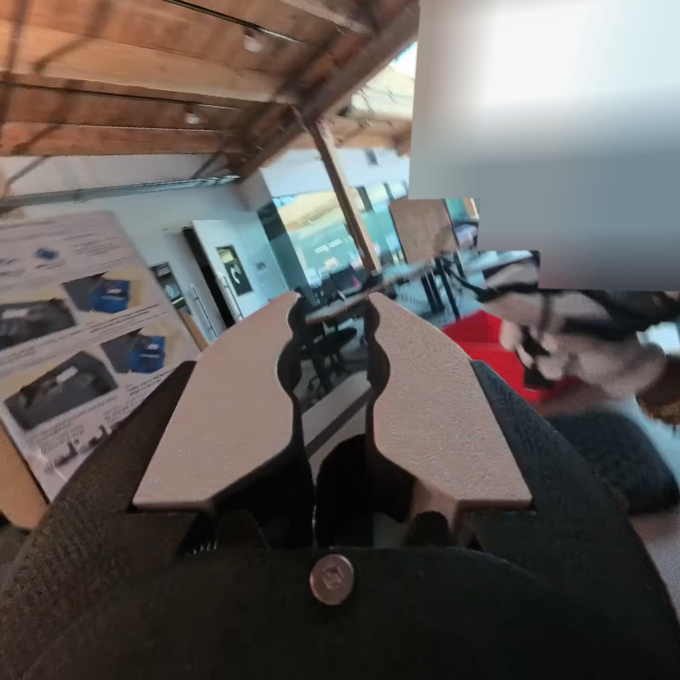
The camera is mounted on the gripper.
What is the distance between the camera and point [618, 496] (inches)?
Its depth is about 14.4 inches.
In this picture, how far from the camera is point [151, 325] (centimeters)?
That's 64.1 centimeters.
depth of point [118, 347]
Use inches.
Point [118, 347] sits about 23.5 inches away.
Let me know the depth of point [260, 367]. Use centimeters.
9.1 centimeters.
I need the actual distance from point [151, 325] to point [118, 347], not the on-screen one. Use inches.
Just about 2.6 inches.
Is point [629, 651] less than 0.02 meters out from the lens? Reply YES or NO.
NO.
